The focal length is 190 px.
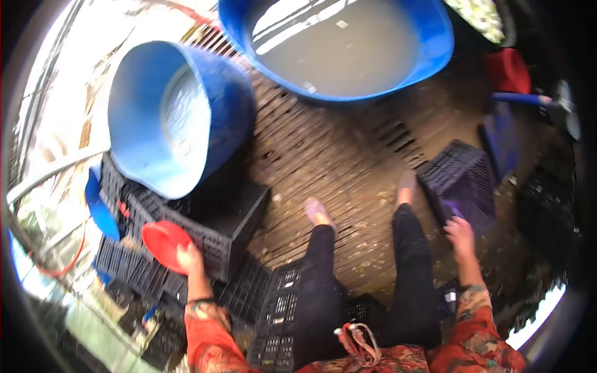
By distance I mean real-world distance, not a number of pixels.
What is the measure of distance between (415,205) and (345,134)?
49.5cm

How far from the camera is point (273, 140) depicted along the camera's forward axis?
845mm

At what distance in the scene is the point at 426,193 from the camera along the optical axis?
0.765m

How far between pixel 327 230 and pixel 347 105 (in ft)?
1.771

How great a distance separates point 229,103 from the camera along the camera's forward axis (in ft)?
1.791

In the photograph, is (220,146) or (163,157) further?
(163,157)

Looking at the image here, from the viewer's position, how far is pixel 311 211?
0.915 m

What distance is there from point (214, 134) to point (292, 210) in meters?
0.589

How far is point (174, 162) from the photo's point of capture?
791 millimetres

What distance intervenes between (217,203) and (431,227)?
46.88 inches

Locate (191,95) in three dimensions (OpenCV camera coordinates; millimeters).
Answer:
(-525, -459, 771)

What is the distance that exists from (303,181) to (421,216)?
2.129 feet

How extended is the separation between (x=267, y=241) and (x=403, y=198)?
77.0cm

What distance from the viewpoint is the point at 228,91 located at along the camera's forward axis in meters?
0.533

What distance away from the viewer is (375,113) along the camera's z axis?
28.39 inches

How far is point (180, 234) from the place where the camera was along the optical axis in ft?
1.619

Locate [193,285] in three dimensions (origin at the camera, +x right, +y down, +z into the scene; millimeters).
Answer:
(-245, 234, 362)

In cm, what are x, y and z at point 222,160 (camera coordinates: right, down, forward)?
(-24.8, -8.9, 60.4)

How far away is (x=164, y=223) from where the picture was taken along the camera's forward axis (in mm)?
506
